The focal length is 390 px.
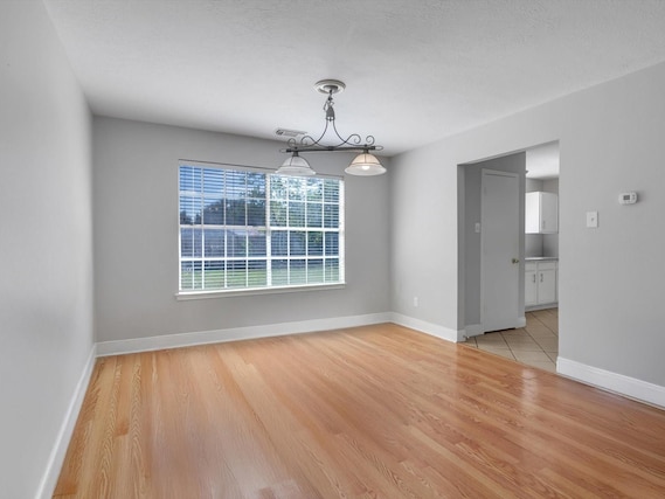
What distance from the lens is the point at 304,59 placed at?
2785 mm

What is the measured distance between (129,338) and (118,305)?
378mm

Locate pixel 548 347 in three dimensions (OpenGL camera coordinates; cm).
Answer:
(251, -114, -439)

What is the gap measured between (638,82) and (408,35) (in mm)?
1919

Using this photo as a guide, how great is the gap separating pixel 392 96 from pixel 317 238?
7.92 ft

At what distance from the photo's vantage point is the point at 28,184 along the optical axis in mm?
1816

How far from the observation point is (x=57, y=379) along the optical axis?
7.61 ft

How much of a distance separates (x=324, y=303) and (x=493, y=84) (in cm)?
341

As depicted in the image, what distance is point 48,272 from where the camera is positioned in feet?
6.99

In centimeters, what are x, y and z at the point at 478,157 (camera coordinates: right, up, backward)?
(166, 105, -431)

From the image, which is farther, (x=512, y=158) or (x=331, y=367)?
(x=512, y=158)

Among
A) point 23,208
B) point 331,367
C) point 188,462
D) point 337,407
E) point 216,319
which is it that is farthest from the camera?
point 216,319

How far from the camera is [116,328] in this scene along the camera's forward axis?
425 centimetres

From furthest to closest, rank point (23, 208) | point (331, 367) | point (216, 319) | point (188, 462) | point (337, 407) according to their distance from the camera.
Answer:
point (216, 319) > point (331, 367) > point (337, 407) > point (188, 462) > point (23, 208)

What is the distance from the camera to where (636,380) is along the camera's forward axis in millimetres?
2916

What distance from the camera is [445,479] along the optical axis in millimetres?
1967

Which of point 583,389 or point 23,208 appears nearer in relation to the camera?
point 23,208

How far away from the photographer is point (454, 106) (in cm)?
371

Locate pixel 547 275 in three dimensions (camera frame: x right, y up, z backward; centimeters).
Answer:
(385, -46, -677)

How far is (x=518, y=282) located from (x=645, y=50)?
332 cm

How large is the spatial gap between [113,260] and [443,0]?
3925mm

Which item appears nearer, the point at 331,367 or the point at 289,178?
the point at 331,367

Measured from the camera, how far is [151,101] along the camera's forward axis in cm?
368
